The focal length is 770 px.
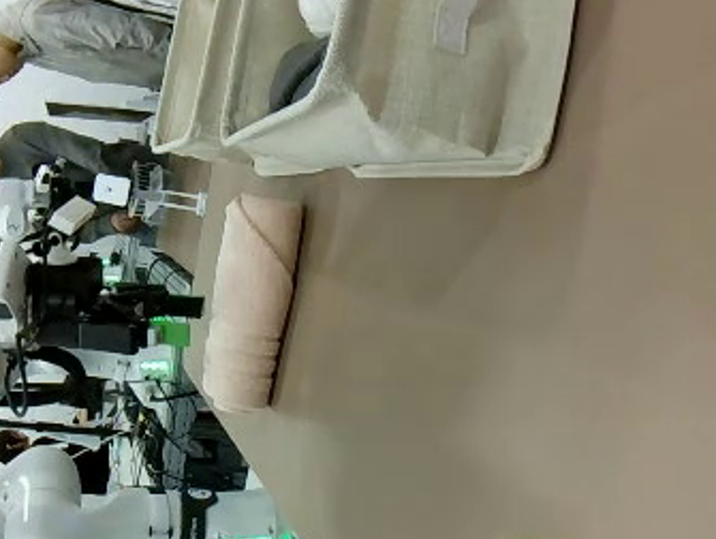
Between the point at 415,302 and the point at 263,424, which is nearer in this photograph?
the point at 415,302

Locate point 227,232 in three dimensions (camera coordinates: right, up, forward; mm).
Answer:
(-125, 37, 741)

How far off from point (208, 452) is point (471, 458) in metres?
1.931

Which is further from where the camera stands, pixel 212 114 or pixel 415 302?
pixel 212 114

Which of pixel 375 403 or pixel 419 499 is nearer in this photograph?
pixel 419 499

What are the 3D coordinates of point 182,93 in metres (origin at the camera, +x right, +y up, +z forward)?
(-0.205, 0.215, 0.896)

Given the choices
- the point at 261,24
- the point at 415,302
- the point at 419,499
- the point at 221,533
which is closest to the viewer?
the point at 419,499

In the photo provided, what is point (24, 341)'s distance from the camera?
70.7 cm

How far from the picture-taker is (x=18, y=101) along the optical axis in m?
4.671

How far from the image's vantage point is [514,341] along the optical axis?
409 millimetres

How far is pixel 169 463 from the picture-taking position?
2282 mm

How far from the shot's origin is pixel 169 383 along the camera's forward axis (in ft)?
7.203

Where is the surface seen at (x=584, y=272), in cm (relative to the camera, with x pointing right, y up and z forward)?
(11.0, 0.0, 36.4)

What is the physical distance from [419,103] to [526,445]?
0.589 feet

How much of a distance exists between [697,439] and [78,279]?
602 millimetres

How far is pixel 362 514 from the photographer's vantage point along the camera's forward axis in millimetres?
538

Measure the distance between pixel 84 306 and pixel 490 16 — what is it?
0.498 meters

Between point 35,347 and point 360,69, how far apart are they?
0.509m

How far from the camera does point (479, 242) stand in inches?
17.94

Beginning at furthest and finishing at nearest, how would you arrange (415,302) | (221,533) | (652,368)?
(221,533)
(415,302)
(652,368)

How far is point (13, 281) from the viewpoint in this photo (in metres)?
0.688

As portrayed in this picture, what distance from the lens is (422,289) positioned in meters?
0.513

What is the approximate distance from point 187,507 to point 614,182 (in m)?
0.895
